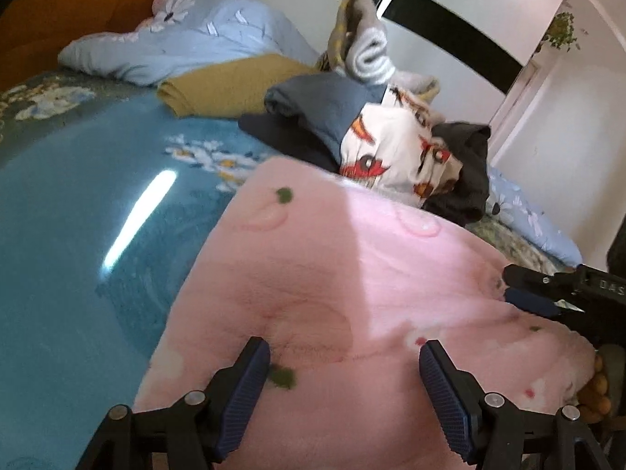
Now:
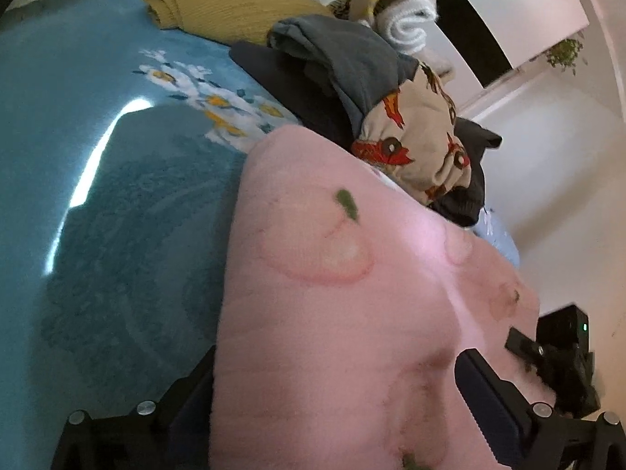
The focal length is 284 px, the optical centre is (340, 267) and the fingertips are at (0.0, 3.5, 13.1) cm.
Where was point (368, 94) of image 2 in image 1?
[338, 126]
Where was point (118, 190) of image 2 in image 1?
[150, 223]
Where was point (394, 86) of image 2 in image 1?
[358, 113]
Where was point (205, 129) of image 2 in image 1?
[216, 183]
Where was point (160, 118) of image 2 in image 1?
[181, 181]
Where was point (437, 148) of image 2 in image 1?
[408, 151]
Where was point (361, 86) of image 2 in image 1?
[331, 122]
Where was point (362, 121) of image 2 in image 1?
[340, 149]
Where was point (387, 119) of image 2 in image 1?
[359, 141]
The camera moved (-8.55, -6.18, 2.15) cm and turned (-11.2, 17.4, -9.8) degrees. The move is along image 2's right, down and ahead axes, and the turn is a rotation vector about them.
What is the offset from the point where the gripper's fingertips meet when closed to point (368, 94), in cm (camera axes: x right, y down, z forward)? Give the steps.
In image 1: (338, 126)
Lens distortion: significant, but it mostly cancels in the depth
Corrected for the turn = (338, 126) rotated by (11.2, -17.4, 9.8) degrees = (277, 35)
Disparity in x = 277 - 368 = -91 px
Pixels from centre = 277 - 340 = -63 px
Depth = (focal length × move right - pixels from centre × move ahead) / disparity = (284 × (-8.55) - (-63) × 2.15) / (-91) = (-2428.2 - (-135.45)) / (-91) = -2292.75 / (-91) = 25.2 cm
Right of the camera ≈ 2.9 cm
Down from the camera ≈ -17.7 cm
From the fingertips = (right, down, depth) - fingertips = (2.9, -17.7, 25.2) - (0.0, 3.5, 13.1) = (2.9, -21.2, 12.1) cm
Between the fingers? no
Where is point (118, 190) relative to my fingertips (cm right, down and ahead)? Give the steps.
In image 1: (150, 223)
Lens distortion: too large to triangulate
Estimated depth ≈ 11.2 cm
Right of the camera ≈ -11.8 cm
Down from the camera ≈ -4.1 cm
From the fingertips = (right, down, depth) - fingertips = (-11.8, -4.1, 11.2) - (0.0, 3.5, 13.1) = (-11.8, -7.6, -1.9) cm
Between the fingers? no
